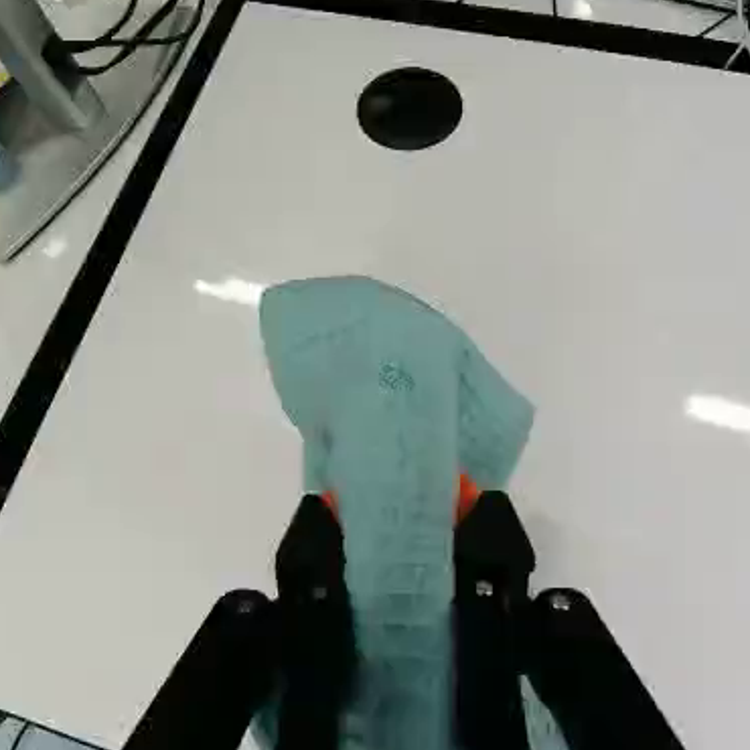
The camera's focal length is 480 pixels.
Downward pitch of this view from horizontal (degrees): 70
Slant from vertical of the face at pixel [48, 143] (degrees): 87
